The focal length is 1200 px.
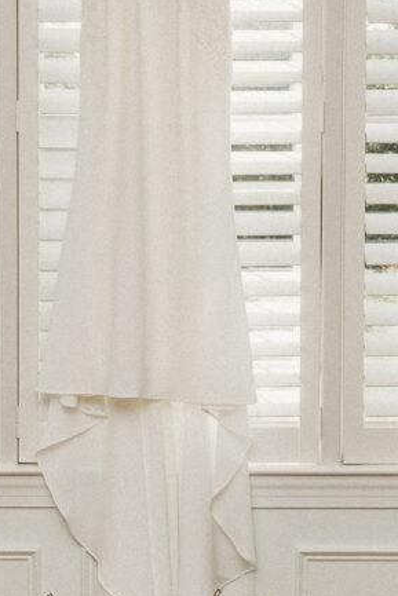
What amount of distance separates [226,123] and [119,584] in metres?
1.30

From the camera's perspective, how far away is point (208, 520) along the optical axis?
10.8 ft

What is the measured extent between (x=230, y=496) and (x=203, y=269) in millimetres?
637

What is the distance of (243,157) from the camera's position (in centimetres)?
336

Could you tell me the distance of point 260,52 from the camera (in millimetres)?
3349

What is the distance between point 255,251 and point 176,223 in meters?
0.26

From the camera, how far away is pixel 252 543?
11.0 feet

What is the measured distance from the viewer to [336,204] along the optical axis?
3.39 m

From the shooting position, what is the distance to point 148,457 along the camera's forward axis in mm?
3275

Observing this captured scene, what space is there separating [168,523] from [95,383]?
17.4 inches

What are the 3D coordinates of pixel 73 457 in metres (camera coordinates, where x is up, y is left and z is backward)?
(-0.45, 0.35, -3.34)

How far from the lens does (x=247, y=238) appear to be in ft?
11.1

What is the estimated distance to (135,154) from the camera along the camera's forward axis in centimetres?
323

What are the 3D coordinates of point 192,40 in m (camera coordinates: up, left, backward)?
(0.69, 0.02, -3.25)

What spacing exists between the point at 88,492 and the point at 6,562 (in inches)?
12.9

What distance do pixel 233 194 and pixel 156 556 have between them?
3.34ft

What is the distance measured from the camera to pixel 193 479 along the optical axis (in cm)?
329

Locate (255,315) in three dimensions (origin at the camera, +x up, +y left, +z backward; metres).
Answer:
(-0.05, -0.16, -3.38)
